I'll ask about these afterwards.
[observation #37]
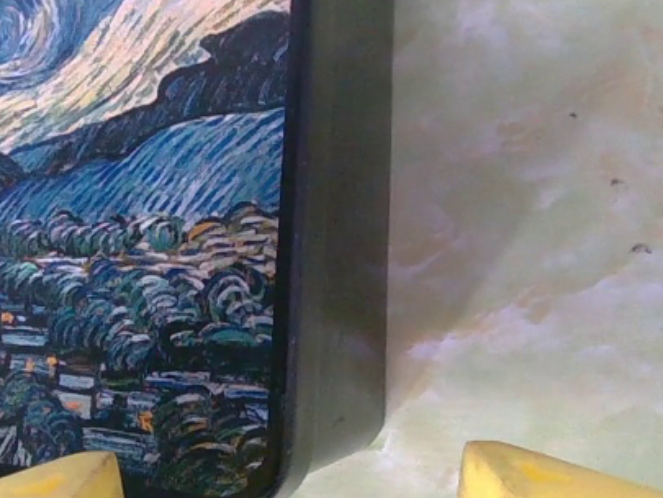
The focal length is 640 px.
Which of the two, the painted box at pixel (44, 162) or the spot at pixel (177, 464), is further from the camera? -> the painted box at pixel (44, 162)
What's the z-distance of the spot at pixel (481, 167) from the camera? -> 192mm
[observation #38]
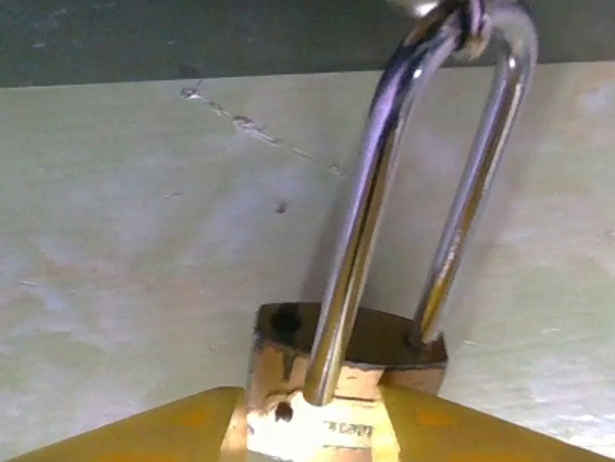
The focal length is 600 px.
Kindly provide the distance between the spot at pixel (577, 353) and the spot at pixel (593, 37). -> 58mm
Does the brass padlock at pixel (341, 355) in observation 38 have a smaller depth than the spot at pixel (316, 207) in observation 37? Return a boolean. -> true
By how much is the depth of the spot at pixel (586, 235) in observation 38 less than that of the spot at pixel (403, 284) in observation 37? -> 81mm
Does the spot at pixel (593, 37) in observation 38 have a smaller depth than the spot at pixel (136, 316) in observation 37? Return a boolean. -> true
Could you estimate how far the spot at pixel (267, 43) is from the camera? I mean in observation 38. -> 94mm
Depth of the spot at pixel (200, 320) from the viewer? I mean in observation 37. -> 117mm
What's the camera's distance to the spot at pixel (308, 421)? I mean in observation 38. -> 94mm
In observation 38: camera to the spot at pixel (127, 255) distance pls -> 113mm
